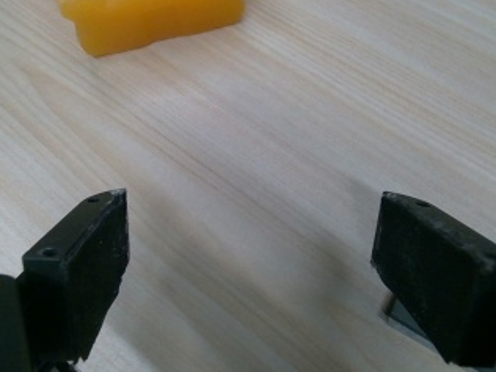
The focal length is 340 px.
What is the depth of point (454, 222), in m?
0.075
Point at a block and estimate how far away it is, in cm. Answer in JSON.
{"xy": [148, 19], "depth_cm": 13.7}
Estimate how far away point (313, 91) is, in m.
0.144
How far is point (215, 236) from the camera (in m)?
0.129
